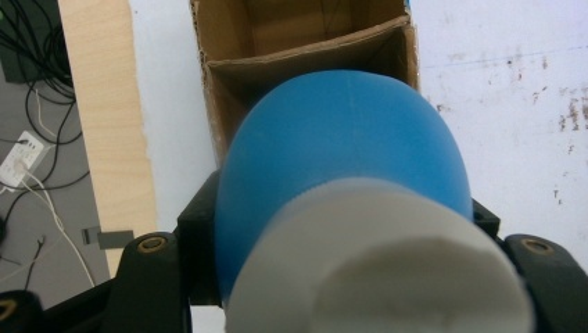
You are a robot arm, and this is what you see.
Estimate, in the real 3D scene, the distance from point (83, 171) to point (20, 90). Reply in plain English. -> Close to 34.7 cm.
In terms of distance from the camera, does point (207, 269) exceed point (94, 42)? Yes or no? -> no
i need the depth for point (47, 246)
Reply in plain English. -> Roughly 110.0 cm from the viewpoint.
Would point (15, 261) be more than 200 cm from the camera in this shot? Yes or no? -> no
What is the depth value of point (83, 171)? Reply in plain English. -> Approximately 104.9 cm.
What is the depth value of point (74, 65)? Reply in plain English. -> Roughly 33.9 cm.
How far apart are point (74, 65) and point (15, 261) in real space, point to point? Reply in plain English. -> I'd say 120.7 cm.
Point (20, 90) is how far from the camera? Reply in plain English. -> 103.1 cm or so.
